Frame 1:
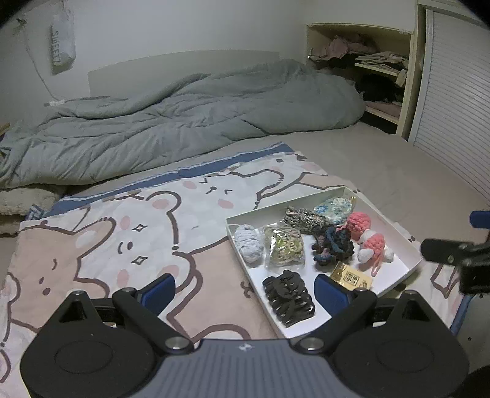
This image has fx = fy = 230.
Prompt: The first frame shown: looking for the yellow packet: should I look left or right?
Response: Right

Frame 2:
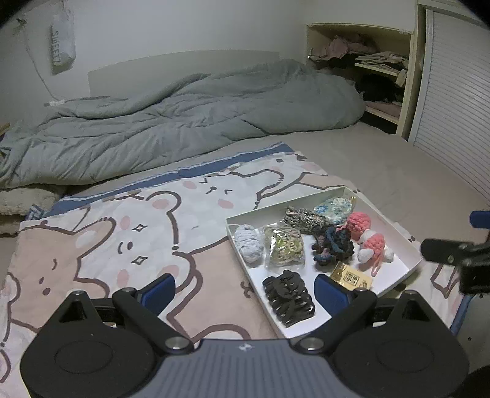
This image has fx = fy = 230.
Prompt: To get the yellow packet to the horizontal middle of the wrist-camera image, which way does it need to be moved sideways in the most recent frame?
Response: Left

